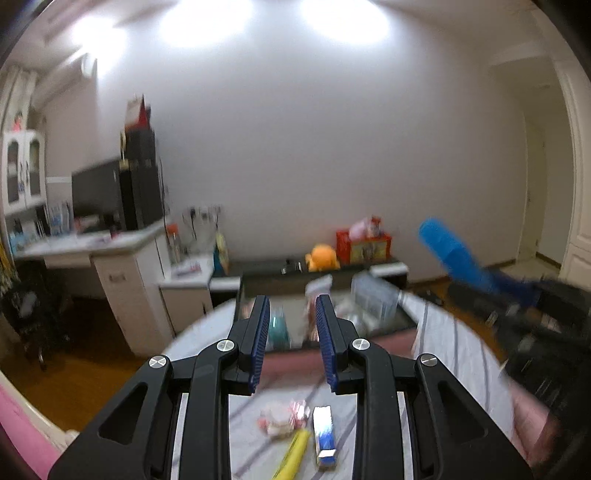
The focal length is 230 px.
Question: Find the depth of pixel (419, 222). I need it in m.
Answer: ~1.58 m

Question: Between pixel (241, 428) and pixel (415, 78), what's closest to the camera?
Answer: pixel (241, 428)

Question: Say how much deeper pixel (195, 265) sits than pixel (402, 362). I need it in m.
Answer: ~1.21 m

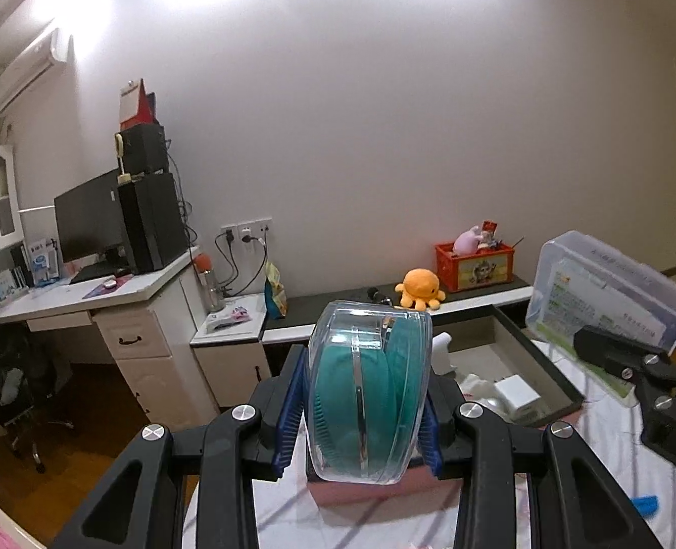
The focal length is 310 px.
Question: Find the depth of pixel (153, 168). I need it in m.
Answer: ~1.03 m

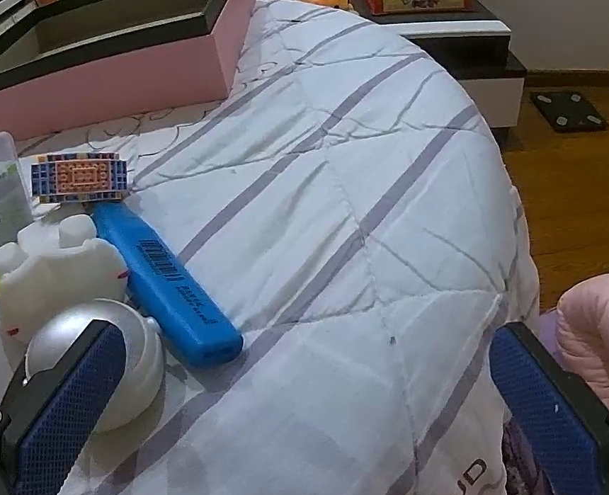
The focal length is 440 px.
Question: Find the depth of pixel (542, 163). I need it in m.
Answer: ~1.22 m

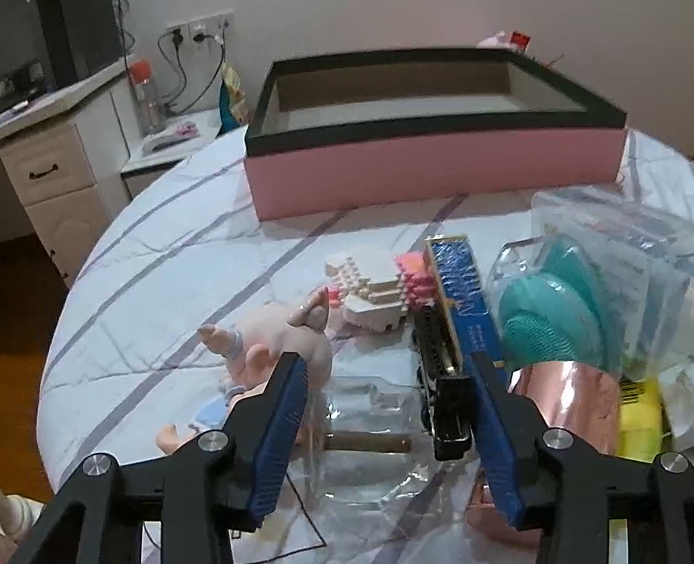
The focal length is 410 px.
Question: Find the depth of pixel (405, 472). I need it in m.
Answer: ~0.13 m

